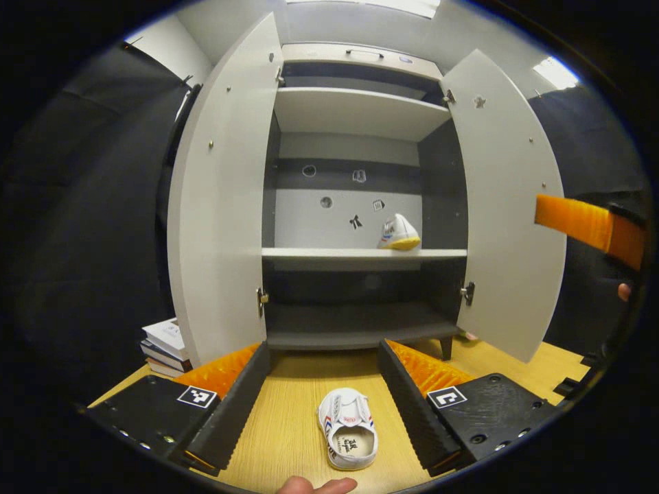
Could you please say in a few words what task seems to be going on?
Putting shoes into a cabinet
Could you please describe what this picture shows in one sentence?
A gripper faces an open white and grey cabinet with a white shoe on one of its shelves, while another white shoe sits in front of it on a wooden surface.
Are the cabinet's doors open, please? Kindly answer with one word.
Yes
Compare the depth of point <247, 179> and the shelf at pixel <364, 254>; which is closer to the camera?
point <247, 179>
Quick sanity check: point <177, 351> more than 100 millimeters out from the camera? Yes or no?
yes
